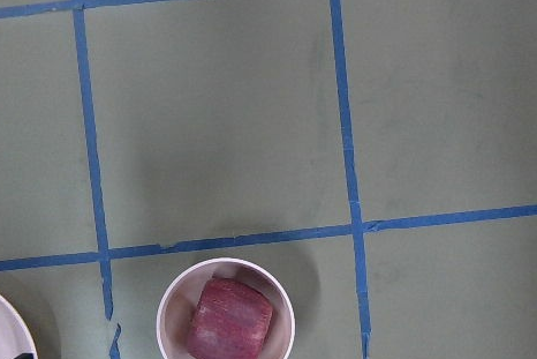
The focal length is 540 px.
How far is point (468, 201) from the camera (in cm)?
51.2
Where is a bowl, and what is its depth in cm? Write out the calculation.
Location: (181, 297)
Edges: (157, 326), (294, 326)
Size in the image = 294 - 157 = 137 px
Physical size ≈ 12.0 cm
Distance from the camera = focal length × physical size / size in the image = 540 × 12.0 / 137 = 47.3 cm
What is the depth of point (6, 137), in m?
0.505
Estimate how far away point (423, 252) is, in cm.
51.4
